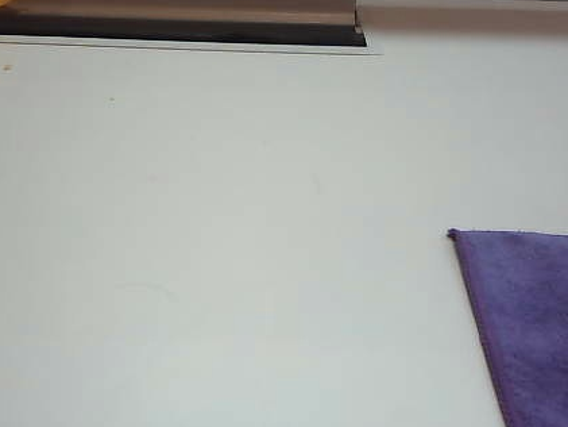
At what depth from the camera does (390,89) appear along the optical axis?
478 mm

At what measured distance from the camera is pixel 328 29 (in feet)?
1.898

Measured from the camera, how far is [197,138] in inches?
15.98

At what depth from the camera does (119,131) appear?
1.338 ft

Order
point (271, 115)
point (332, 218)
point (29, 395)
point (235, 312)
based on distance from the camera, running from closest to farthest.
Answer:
point (29, 395)
point (235, 312)
point (332, 218)
point (271, 115)

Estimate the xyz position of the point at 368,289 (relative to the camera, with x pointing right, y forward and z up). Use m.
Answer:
(0.041, 0.296, -0.037)

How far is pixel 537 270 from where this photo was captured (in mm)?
311

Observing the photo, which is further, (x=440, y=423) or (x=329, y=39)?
(x=329, y=39)

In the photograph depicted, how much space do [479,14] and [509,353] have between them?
17.75 inches

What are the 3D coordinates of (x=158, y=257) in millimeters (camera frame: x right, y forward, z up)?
(-64, 306, -22)

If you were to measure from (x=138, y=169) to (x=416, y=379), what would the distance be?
0.683 ft

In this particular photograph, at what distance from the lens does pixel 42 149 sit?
385 mm

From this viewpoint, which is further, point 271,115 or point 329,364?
point 271,115

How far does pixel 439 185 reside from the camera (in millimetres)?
374

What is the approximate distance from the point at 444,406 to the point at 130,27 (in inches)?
17.78

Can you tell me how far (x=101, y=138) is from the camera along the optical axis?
15.74 inches

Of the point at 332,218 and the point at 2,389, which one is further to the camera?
the point at 332,218

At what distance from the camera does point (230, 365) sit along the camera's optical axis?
0.253 metres

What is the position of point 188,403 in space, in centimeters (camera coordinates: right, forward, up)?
(-3.8, 23.6, -7.5)

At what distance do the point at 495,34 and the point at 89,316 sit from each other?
468 millimetres

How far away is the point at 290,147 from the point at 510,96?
0.187m

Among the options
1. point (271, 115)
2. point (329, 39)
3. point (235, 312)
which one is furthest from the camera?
point (329, 39)

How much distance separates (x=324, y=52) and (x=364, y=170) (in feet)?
0.617
